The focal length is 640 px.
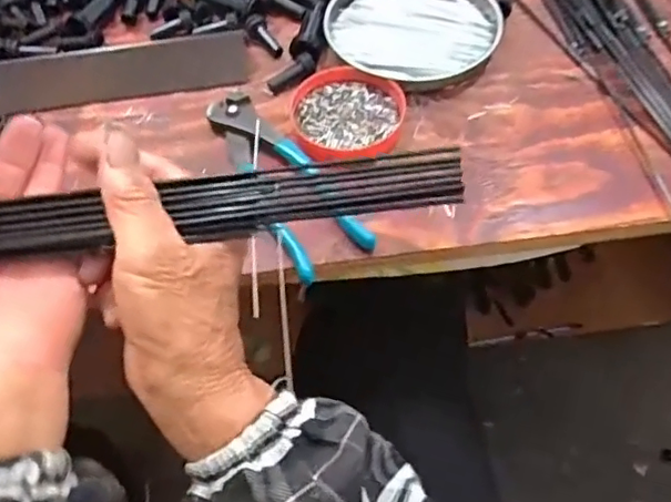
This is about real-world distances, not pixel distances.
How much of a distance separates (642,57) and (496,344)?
0.80m

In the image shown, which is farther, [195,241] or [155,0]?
[155,0]

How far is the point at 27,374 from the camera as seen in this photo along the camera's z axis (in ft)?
0.81

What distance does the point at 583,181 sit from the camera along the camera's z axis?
1.401 feet

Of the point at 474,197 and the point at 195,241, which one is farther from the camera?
the point at 474,197

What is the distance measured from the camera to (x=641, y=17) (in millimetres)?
504

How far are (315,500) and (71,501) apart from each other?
0.312ft

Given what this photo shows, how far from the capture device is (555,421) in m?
1.10

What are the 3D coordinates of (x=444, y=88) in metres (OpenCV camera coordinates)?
(0.082, -0.122, 0.478)

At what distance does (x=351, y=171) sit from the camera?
0.29 meters

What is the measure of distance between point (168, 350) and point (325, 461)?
0.261 ft

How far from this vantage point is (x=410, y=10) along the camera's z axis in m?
0.52

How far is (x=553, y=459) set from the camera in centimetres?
107.6

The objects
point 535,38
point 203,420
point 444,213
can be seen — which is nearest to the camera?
point 203,420

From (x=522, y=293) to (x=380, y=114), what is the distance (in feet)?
2.76

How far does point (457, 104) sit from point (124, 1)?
297mm

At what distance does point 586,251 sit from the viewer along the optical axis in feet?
4.05

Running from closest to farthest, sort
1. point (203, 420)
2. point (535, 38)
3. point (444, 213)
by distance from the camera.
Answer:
point (203, 420)
point (444, 213)
point (535, 38)

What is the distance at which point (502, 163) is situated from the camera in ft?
1.43

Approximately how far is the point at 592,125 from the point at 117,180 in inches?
13.08

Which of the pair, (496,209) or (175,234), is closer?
(175,234)

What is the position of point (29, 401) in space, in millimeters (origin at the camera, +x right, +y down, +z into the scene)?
(-118, 58, 245)

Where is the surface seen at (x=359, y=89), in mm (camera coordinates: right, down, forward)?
(18, -121, 475)
